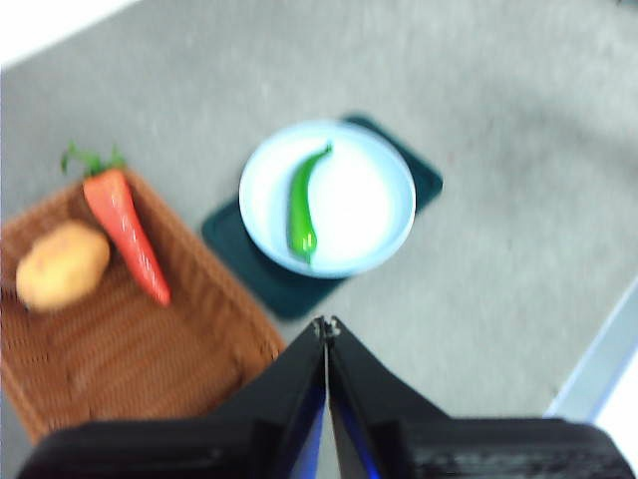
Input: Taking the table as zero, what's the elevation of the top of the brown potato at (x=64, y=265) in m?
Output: 0.07 metres
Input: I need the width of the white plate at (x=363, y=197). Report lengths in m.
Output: 0.21 metres
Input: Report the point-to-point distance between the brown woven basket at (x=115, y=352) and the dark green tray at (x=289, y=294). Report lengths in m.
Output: 0.18 metres
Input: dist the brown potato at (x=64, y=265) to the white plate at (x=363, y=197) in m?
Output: 0.32 metres
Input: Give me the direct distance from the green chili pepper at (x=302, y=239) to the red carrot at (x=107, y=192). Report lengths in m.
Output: 0.20 metres
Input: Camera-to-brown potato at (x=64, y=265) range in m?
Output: 0.42 metres
